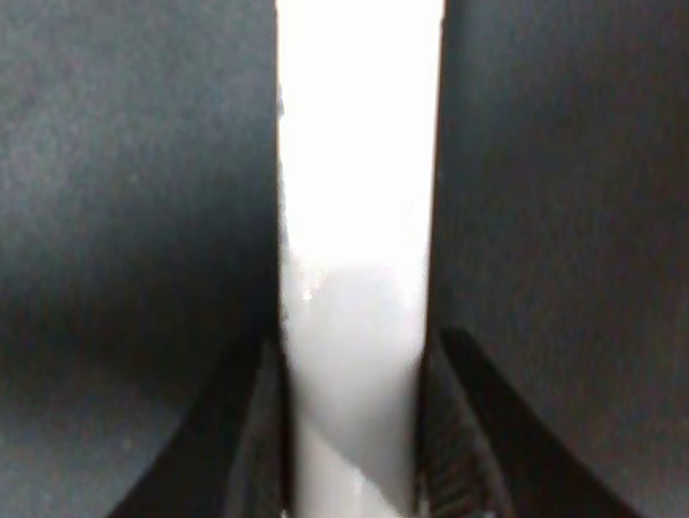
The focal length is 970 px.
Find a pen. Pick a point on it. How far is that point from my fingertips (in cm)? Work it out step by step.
Where the fingertips would meet: at (337, 406), depth: about 12.4 cm
Pen: at (358, 100), depth: about 9.8 cm
Ahead = object depth - fingertip depth = 9.8 - 12.4 = -2.6 cm
Right of the fingertips: about 0.1 cm
Down from the fingertips: about -3.7 cm
Total distance = sqrt(ahead^2 + right^2 + down^2) = sqrt((-2.6)^2 + 0.1^2 + (-3.7)^2) = 4.5 cm
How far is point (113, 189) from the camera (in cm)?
11.1
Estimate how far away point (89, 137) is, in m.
0.109
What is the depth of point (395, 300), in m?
0.105
